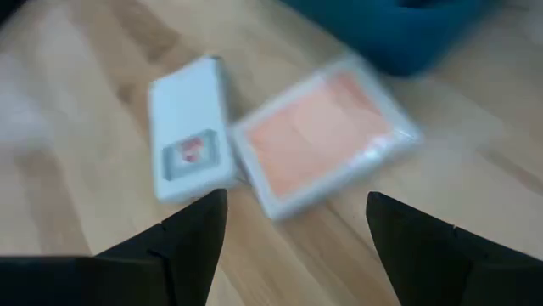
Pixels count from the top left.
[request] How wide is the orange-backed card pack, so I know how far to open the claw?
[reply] Looks like 9.3 centimetres.
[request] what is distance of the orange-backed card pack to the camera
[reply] Close to 16.0 centimetres.
